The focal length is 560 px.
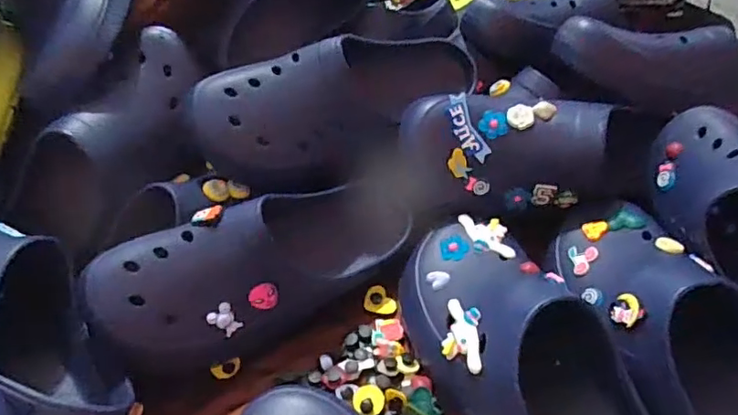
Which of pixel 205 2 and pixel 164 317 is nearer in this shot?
pixel 164 317

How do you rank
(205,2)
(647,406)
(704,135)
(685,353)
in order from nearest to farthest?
1. (647,406)
2. (685,353)
3. (704,135)
4. (205,2)

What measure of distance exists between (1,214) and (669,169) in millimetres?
632

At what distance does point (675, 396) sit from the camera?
37.9cm

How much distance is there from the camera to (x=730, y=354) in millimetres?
409

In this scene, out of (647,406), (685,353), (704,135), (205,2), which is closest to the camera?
(647,406)

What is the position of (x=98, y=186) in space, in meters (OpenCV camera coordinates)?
(-0.253, -0.019, 0.520)

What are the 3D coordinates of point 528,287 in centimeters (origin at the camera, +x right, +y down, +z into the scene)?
(12.2, 6.1, 42.8)

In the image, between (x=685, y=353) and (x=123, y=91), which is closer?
(x=685, y=353)

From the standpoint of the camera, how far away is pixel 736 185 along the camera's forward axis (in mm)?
420

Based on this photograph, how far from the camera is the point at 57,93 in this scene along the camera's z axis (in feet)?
1.632

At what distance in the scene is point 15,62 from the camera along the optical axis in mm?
532

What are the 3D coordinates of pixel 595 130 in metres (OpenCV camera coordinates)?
(0.193, -0.066, 0.476)

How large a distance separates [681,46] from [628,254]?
0.226m

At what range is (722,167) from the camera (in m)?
0.442

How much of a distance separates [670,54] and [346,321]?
15.81 inches

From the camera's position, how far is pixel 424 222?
0.524 m

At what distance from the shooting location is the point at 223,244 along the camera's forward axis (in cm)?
42.9

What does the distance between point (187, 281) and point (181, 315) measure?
0.028 m

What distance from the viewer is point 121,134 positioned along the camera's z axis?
529mm

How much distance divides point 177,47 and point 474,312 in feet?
1.270

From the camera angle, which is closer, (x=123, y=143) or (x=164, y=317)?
(x=164, y=317)

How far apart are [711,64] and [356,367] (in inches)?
17.57
